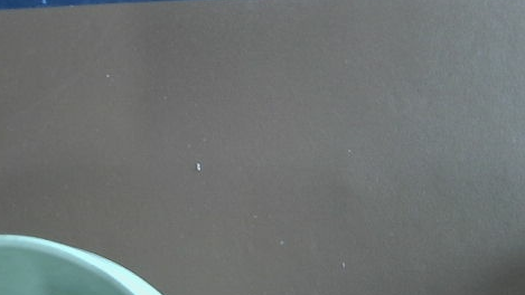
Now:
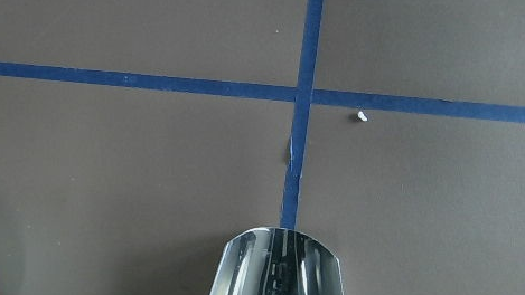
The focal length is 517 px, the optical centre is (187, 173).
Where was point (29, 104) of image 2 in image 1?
[250, 38]
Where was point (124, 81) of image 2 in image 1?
out of view
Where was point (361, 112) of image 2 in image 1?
out of view
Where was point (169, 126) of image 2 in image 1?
[513, 41]
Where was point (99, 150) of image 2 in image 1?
[390, 96]
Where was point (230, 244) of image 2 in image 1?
out of view
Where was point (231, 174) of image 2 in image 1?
out of view
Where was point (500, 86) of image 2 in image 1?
out of view
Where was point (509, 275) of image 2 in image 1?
out of view
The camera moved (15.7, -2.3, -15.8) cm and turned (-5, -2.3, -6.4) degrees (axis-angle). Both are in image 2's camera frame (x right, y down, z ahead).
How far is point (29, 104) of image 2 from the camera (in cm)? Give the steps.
Match in image 1: (250, 38)
Lens distortion: small
With the camera's turn undone = (250, 38) rotated by (5, 2.3, 6.4) degrees = (291, -3)
Parallax in x = 291 − 29 = 262 px
Pixels from centre = 291 − 187 = 104 px
Depth = (focal length × move right − pixels from centre × move ahead) ÷ parallax = (517 × 15.7 − 104 × (-15.8)) ÷ 262 = (8116.9 − (-1643.2)) ÷ 262 = 9760.1 ÷ 262 = 37.3 cm
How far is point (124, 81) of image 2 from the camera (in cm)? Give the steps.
Match in image 1: out of view, so can't triangulate
Estimated depth ≈ 36.1 cm
